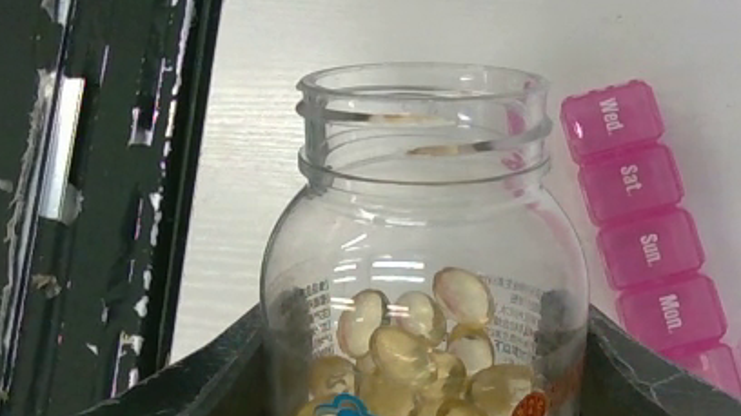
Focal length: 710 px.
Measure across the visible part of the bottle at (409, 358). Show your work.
Real span ≈ 4.6 cm
Endpoints: (269, 358), (582, 358)
Span in the image = 582 − 269 = 313 px
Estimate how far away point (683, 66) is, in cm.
32.3
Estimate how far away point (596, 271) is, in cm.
31.0
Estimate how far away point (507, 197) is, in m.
0.097
